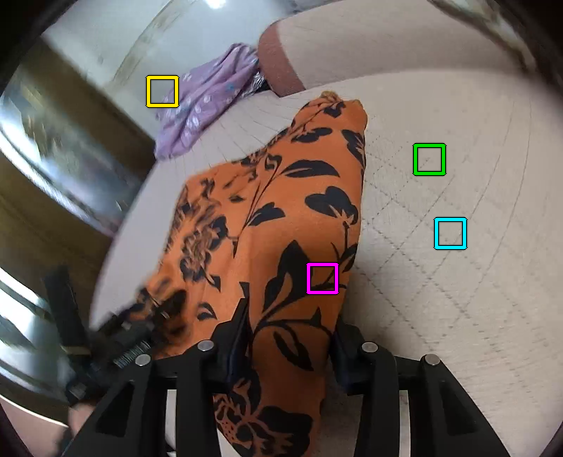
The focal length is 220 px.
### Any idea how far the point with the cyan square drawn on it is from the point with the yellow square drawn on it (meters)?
1.23 m

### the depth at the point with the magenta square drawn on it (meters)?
0.09 m

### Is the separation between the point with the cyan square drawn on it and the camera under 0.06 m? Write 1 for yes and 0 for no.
0

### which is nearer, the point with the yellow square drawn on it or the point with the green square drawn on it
the point with the green square drawn on it

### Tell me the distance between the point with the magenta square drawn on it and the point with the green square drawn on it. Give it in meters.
0.18 m

